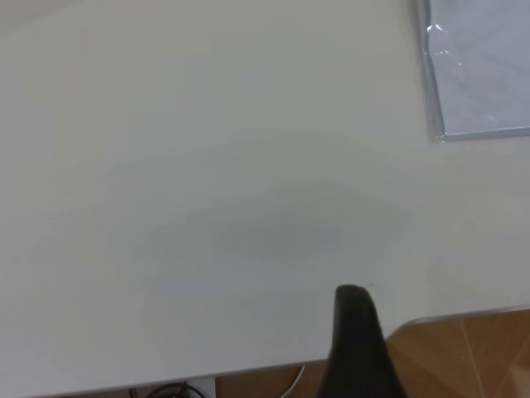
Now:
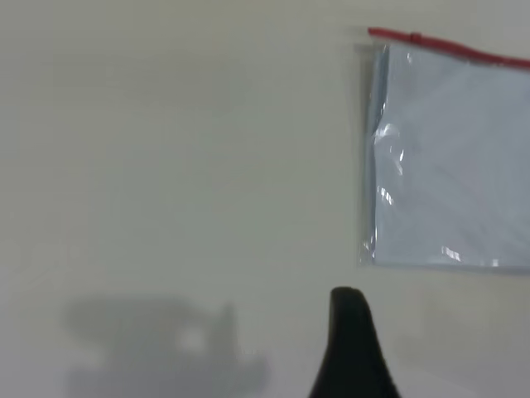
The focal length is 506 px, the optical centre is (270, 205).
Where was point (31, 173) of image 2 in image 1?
[151, 107]
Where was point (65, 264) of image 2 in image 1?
[180, 165]
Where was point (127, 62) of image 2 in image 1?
[215, 25]
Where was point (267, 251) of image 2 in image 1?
[344, 139]
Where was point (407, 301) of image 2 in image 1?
[485, 164]
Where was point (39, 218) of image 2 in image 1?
[159, 136]
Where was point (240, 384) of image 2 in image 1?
[335, 242]
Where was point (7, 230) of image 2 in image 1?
[137, 146]
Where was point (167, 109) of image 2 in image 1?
[248, 51]
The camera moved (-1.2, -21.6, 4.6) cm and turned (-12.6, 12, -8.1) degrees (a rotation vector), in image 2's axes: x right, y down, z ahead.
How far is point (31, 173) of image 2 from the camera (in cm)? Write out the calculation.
Match in image 1: (151, 107)
Lens distortion: small
Without the rotation = (151, 107) rotated by (12.6, -12, 8.1) degrees = (43, -56)
Parallax in y = -56 − 173 = -229 px
Pixels from centre = -56 − 205 = -261 px
Depth = (focal length × move down − pixels from centre × move ahead) / parallax = (506 × (-21.6) − (-261) × 4.6) / (-229) = (-10929.6 − (-1200.6)) / (-229) = -9729 / (-229) = 42.5 cm
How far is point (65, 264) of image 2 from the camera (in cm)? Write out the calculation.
Match in image 1: (180, 165)
Lens distortion: small
Without the rotation = (180, 165) rotated by (12.6, -12, 8.1) degrees = (73, 21)
Parallax in y = 21 − 264 = -243 px
Pixels from centre = 21 − 205 = -184 px
Depth = (focal length × move down − pixels from centre × move ahead) / parallax = (506 × (-21.6) − (-184) × 4.6) / (-243) = (-10929.6 − (-846.4)) / (-243) = -10083.2 / (-243) = 41.5 cm
